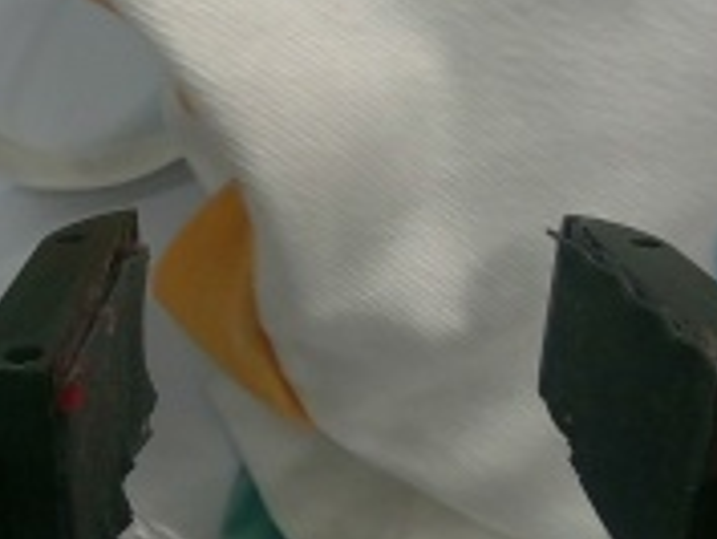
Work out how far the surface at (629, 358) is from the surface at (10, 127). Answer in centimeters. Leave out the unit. 25.0
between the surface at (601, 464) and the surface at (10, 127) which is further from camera surface at (10, 127)
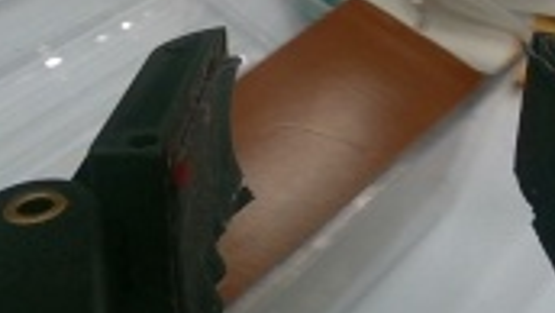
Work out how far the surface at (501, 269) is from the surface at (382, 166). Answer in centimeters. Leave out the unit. 7.9
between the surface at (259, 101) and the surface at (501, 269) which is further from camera surface at (501, 269)
